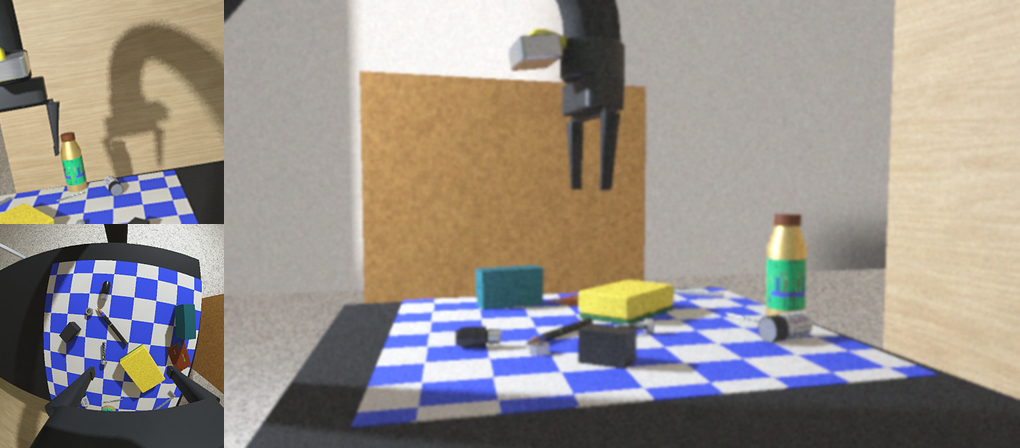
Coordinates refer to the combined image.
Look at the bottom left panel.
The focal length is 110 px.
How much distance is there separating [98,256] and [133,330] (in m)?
0.216

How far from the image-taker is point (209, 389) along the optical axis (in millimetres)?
968

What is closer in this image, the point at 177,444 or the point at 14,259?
the point at 177,444

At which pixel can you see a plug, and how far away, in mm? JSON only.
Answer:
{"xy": [105, 290], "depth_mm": 241}

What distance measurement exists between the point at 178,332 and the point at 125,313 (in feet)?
0.451

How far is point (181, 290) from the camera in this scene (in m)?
0.240

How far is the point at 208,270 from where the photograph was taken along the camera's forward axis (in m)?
0.772

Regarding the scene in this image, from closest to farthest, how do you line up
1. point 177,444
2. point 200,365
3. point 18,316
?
point 177,444 < point 18,316 < point 200,365

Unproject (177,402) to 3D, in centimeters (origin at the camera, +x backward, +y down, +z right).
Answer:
(-28.9, 22.1, 21.0)

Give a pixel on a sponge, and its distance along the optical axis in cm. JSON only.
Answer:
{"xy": [142, 369], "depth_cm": 24.8}

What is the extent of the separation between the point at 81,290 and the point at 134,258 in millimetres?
160

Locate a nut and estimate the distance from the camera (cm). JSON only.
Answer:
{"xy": [87, 311], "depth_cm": 26.6}

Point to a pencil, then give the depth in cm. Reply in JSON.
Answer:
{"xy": [112, 326], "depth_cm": 26.3}

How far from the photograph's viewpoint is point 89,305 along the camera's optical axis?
0.884 feet

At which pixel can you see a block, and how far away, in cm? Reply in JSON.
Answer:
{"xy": [185, 321], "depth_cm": 20.7}

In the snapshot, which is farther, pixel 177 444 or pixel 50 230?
pixel 50 230

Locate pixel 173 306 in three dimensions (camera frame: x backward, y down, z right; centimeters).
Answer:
(-24.9, -7.4, 15.1)

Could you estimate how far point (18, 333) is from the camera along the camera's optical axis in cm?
30.7

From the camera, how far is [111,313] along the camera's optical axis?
0.876ft

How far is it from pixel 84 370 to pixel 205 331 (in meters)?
0.770

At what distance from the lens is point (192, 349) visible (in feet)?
0.850

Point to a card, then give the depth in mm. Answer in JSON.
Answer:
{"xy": [179, 356], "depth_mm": 265}

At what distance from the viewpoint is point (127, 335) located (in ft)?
0.890
